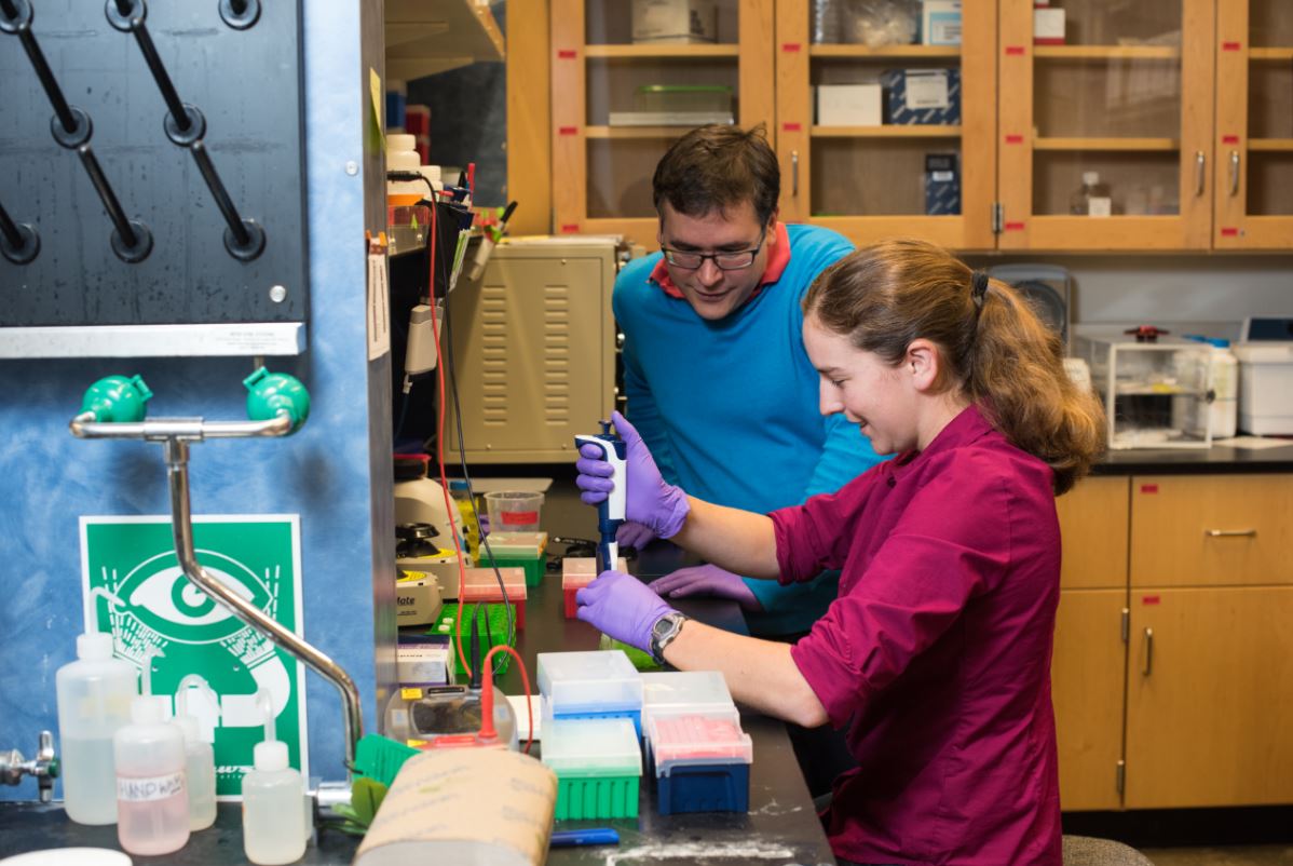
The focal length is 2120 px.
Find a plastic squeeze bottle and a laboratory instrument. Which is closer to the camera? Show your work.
Plastic squeeze bottle: pixel (151, 779), depth ≈ 180.4 cm
Laboratory instrument: pixel (615, 495), depth ≈ 239.2 cm
Comparison: 180.4 < 239.2
Closer to the camera: plastic squeeze bottle
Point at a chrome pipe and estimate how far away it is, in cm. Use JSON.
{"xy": [243, 605], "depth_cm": 182.3}
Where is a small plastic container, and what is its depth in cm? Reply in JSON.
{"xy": [92, 727], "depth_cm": 188.7}
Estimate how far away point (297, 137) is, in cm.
184.8
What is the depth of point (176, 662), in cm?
192.5
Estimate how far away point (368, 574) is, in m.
1.914
